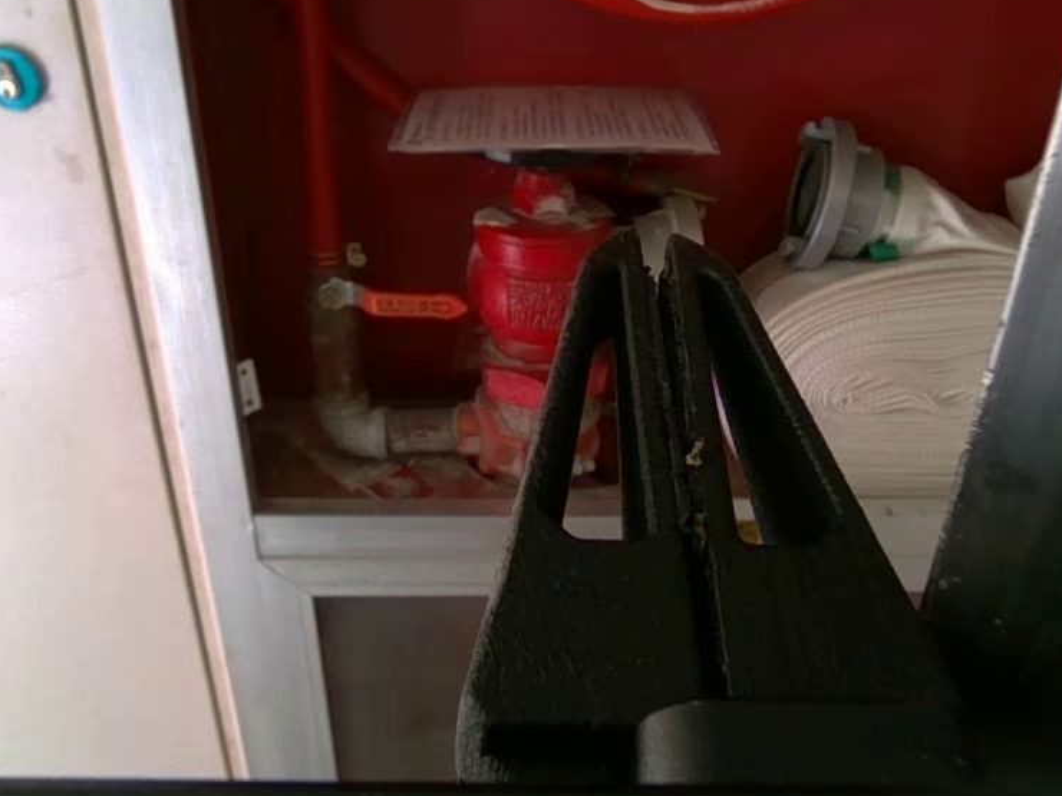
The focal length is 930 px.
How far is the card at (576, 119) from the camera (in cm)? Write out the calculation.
Actual size ≈ 19.4 cm
Edges: (402, 119), (705, 120)
Size in pixels = √((705 − 402)² + (120 − 119)²) = 303 px
Depth = focal length × actual size / size in pixels = 930 × 19.4 / 303 = 59.5 cm
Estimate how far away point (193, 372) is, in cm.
58.3
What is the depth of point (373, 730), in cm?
74.7
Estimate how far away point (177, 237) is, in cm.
54.1
